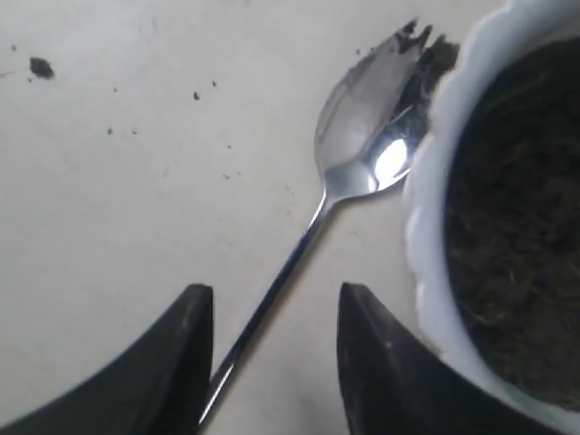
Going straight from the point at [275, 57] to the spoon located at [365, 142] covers 4.5 cm.
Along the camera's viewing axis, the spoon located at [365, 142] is 16.8 cm out.
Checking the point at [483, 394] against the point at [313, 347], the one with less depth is the point at [483, 394].
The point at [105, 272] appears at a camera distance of 17.2 cm.
